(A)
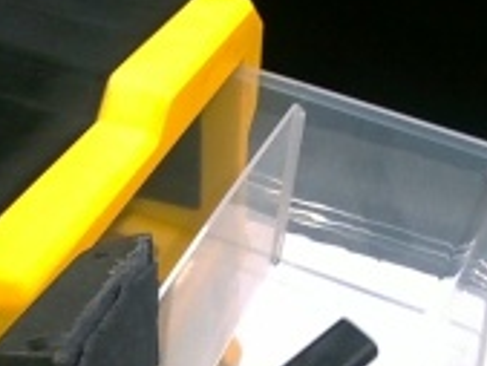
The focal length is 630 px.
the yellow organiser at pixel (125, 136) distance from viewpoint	155 millimeters
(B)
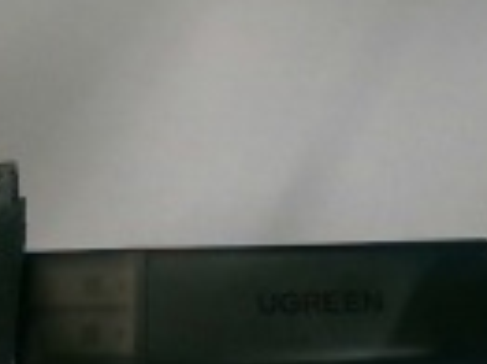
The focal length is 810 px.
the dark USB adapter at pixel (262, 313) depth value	89 millimeters
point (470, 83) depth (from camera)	205 millimeters
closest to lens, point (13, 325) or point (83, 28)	point (13, 325)
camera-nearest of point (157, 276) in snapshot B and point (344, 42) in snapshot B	point (157, 276) in snapshot B
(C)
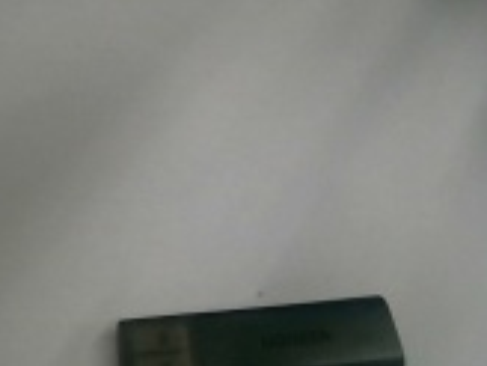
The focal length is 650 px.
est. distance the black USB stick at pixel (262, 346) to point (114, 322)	33 millimeters
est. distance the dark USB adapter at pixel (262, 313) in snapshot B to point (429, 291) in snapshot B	19 millimeters
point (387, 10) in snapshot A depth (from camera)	1374 millimeters
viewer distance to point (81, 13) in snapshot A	185 millimeters
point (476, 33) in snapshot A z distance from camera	1348 millimeters
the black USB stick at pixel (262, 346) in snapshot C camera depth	141 millimeters
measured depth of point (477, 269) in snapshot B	94 millimeters
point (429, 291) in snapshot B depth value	92 millimeters
